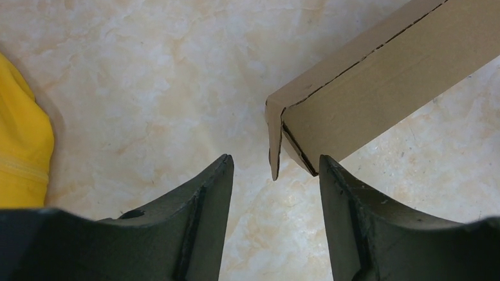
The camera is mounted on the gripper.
Please report the left/right offset of the plain brown cardboard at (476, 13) from the gripper.
[A] right: 138 millimetres
[B] left: 138 millimetres
A
How far should the end effector advance along its axis to be level with the plain brown cardboard?
[A] 194 millimetres
[B] 729 millimetres
[C] 100 millimetres
[D] 376 millimetres
C
